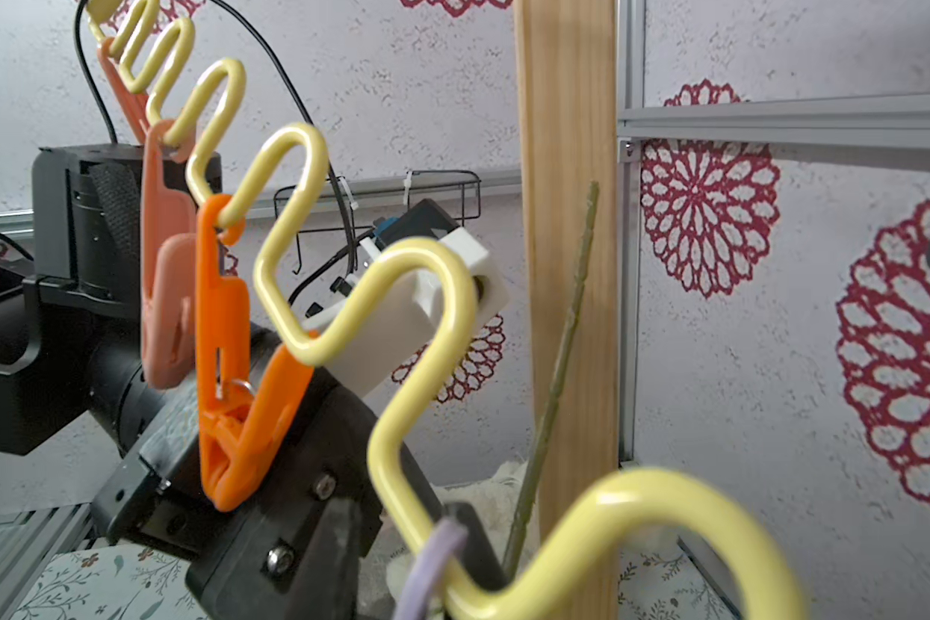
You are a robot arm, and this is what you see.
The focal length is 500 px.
Prompt: how far are the fingertips from the orange clothespin located at <248, 417> (mm)? A rough figure will do.
Response: 53 mm.

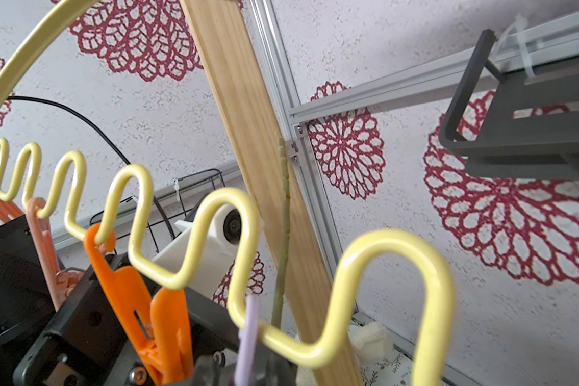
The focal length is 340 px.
Prompt: how far are the fingertips from the red flower located at <546, 230> (mm)? A rough figure will do.
Response: 418 mm.

